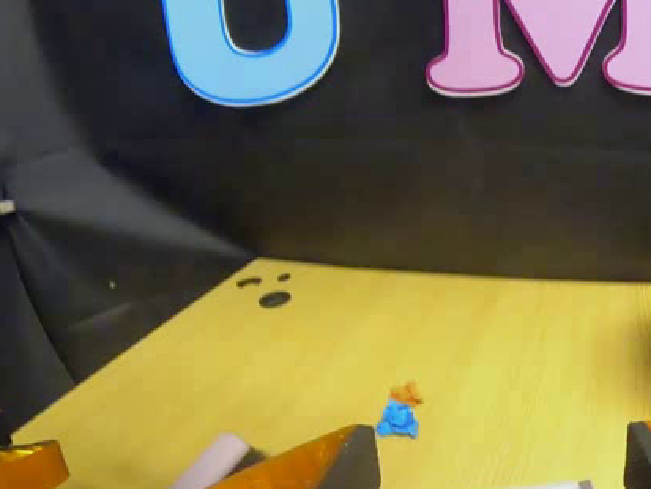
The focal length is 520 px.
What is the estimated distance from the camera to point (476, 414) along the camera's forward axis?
466mm

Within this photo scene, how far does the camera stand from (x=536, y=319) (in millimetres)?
599

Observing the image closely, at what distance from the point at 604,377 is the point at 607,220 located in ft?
0.83

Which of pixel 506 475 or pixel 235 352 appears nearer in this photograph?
pixel 506 475

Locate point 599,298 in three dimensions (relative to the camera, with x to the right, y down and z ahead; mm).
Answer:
(367, 90, 608)

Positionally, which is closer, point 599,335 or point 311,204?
point 599,335

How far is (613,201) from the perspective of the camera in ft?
1.88

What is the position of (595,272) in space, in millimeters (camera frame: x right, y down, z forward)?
(375, 49, 634)

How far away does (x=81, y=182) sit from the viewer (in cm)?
85.5

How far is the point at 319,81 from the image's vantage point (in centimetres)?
68.0

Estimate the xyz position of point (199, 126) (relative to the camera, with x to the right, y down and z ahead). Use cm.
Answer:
(-22.1, -21.2, 81.0)

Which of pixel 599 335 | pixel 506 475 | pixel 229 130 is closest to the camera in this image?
pixel 506 475

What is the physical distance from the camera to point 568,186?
0.59 meters

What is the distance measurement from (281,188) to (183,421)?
43.1 centimetres

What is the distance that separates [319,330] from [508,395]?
0.927ft

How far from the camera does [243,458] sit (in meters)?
0.44

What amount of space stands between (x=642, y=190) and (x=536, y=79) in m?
0.21

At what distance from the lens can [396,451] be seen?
0.44 m

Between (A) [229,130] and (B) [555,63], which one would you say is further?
(A) [229,130]

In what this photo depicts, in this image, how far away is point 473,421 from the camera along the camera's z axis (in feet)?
1.50

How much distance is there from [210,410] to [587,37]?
0.67m

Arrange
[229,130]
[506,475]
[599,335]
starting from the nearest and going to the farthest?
[506,475], [599,335], [229,130]

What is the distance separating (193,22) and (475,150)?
0.49 metres
